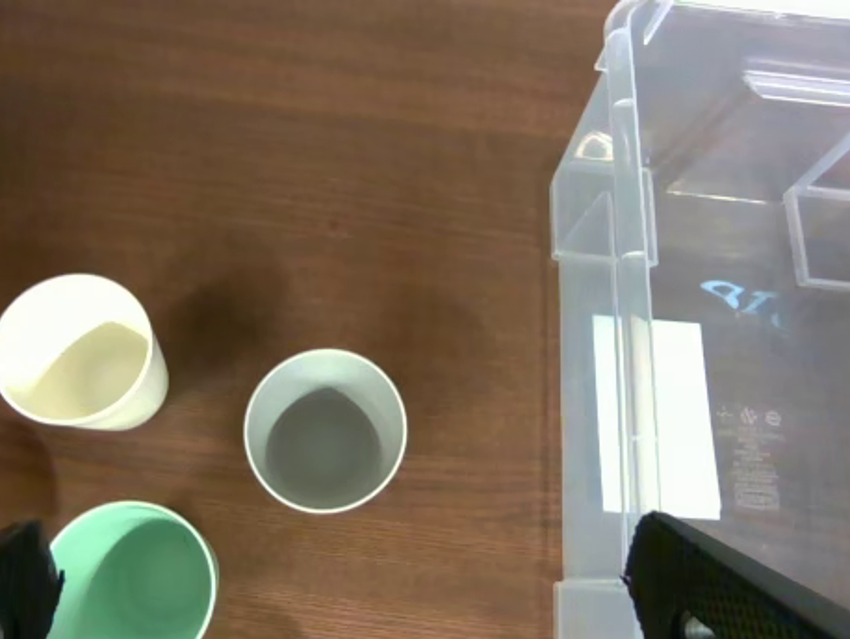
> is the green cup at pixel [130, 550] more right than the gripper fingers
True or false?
False.
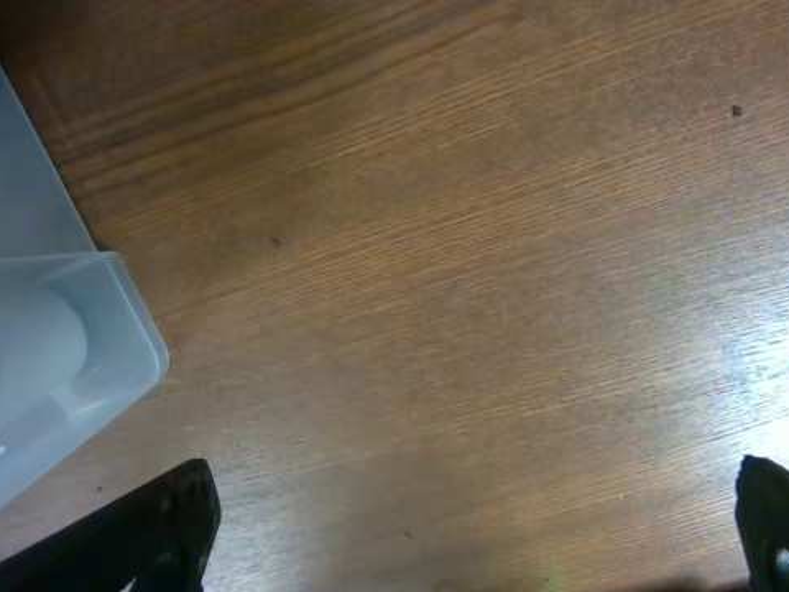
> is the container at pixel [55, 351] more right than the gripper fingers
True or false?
False.
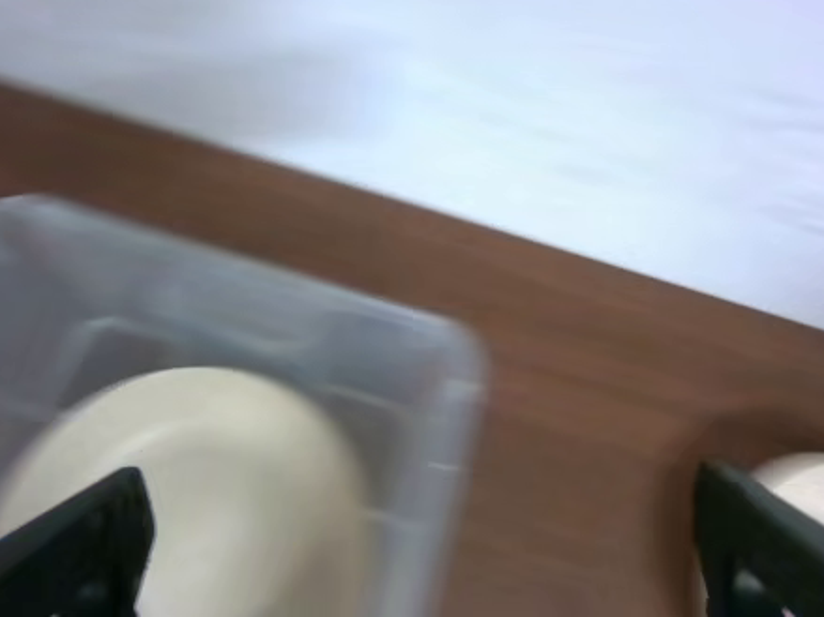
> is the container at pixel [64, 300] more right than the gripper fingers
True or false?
False.
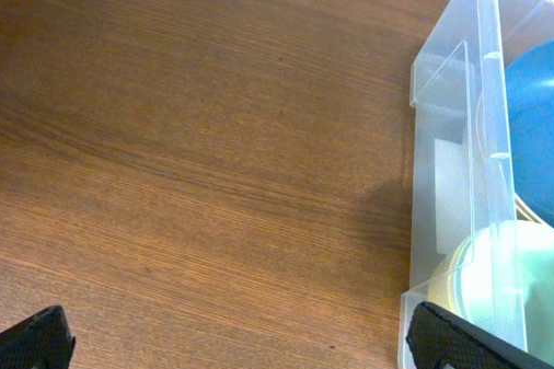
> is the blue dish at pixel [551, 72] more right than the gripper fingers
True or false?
True.
